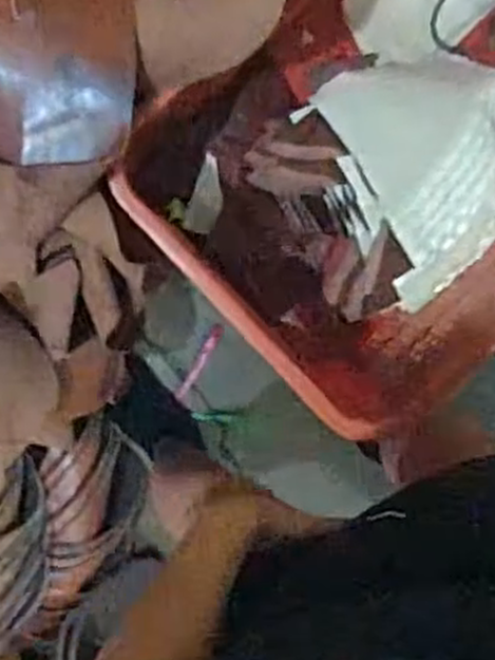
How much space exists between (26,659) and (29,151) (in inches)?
32.81

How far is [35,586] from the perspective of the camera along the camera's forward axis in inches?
43.20

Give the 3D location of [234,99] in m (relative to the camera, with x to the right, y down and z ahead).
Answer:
(-0.015, -0.258, 0.935)

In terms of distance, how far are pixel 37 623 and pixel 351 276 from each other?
645mm

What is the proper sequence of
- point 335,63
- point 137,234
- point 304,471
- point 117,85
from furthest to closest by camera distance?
point 304,471, point 335,63, point 137,234, point 117,85

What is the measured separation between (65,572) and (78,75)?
0.756 metres

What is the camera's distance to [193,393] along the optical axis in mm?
1274

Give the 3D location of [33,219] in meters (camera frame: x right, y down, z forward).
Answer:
(-0.171, -0.089, 0.647)

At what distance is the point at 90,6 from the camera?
0.625 meters

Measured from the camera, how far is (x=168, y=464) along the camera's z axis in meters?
1.098

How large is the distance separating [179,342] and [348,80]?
0.524 m

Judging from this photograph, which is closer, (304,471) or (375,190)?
(375,190)

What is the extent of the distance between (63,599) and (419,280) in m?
0.664

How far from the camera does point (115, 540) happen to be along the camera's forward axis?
1235mm

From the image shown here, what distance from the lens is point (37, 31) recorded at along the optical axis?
62.6 cm

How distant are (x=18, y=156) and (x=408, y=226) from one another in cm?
42.4

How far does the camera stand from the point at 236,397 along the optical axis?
125.8cm

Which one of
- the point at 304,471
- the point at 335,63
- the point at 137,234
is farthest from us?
the point at 304,471

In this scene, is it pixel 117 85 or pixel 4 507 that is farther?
pixel 4 507

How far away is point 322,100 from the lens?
0.875m

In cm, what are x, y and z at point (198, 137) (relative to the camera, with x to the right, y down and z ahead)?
(-5.5, -21.6, 93.2)

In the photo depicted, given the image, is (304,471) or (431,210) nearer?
(431,210)

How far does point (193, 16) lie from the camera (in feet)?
2.013
